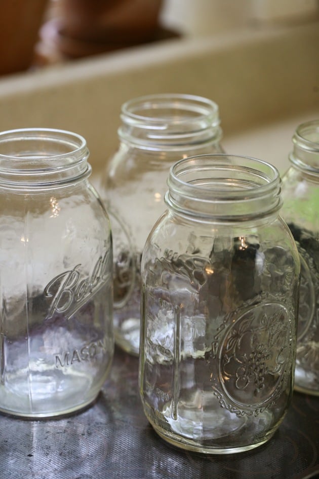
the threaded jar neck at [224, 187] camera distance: 62.7 cm
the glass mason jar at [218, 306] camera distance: 60.4 cm
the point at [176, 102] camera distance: 77.6 cm
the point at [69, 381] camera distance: 66.3 cm
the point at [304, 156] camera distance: 66.7 cm
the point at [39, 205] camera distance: 63.1 cm
